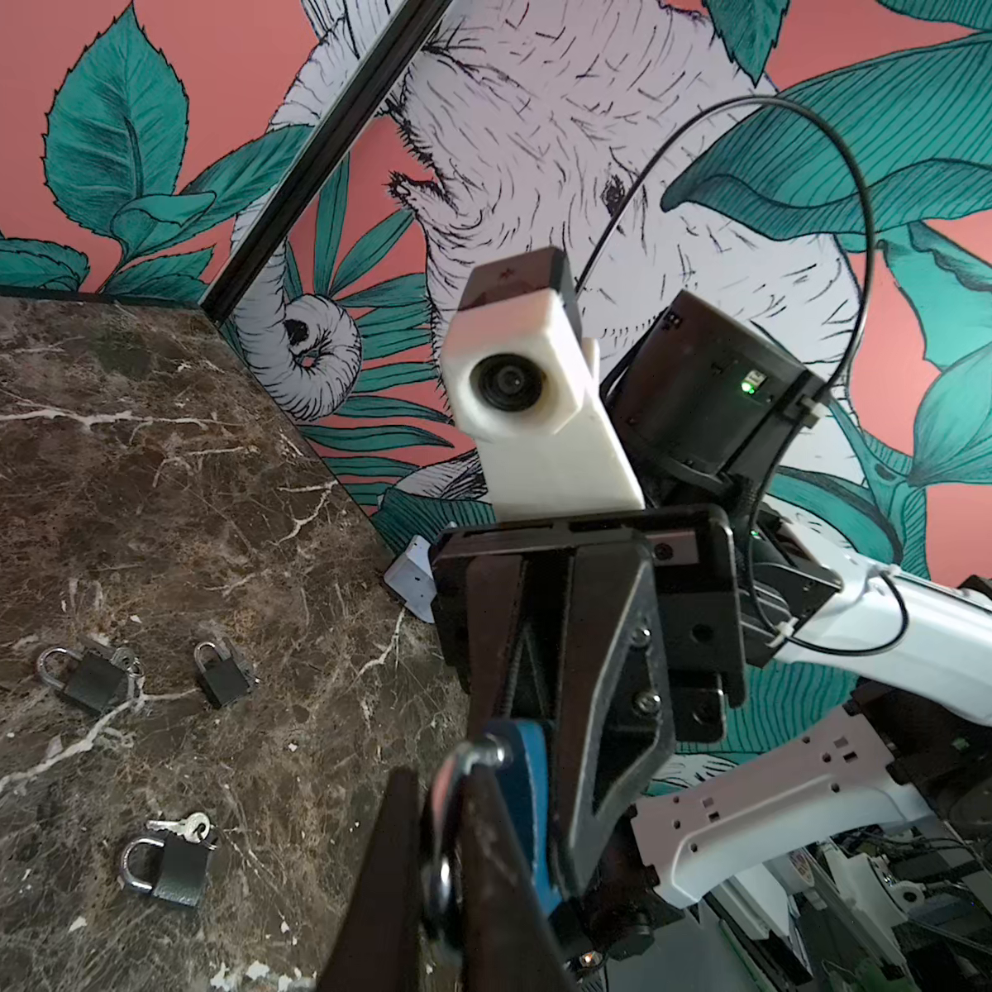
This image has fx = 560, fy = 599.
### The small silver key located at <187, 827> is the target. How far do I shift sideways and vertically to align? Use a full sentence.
Pointing the fingers straight at the small silver key located at <187, 827> calls for a shift of 16.0 centimetres left and 26.5 centimetres down.

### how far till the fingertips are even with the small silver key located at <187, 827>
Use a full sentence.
The fingertips would draw even with the small silver key located at <187, 827> after a forward move of 16.9 centimetres.

